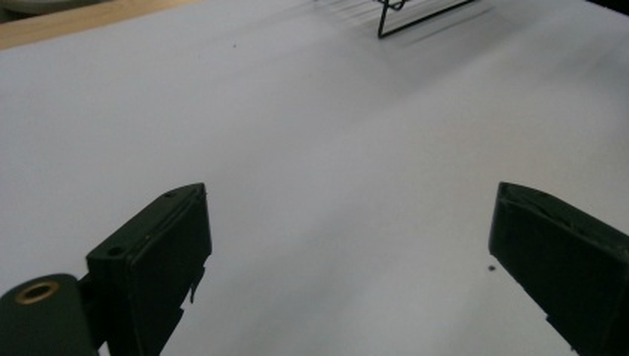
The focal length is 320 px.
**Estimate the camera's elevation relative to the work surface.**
16.9cm

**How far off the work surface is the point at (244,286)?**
0.0cm

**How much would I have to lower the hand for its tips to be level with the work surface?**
7.6cm

